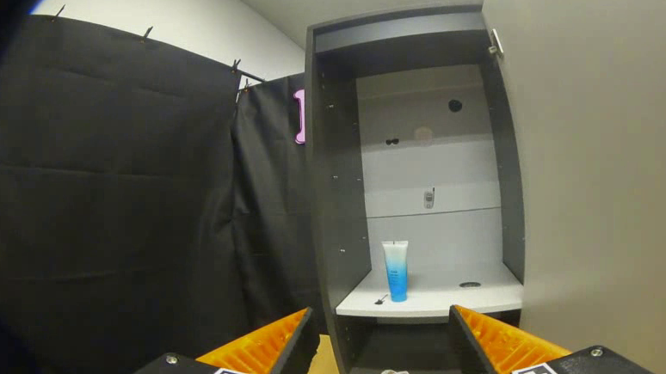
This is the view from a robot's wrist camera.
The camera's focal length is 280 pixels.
Q: How much distance separates the camera from the light shelf?
A: 42.2 cm
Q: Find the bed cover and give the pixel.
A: Bed cover not visible
Q: Find the tall dark cabinet and give the pixel.
A: <414, 199>
Q: Of the tube and pixel <170, 85>, which is a longer way from the camera?
A: Pixel <170, 85>
Q: Does pixel <350, 356> sit beyond the 67 cm mark from the camera? Reply YES or NO.
A: NO
